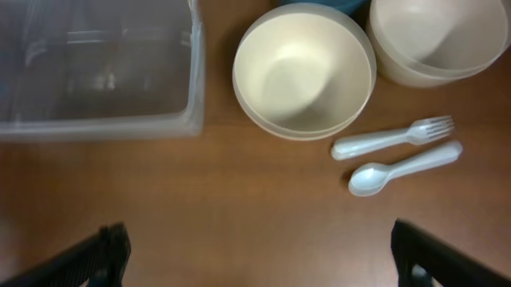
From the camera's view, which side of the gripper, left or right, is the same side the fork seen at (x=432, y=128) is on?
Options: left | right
right
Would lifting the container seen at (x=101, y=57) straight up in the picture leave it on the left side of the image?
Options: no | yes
yes
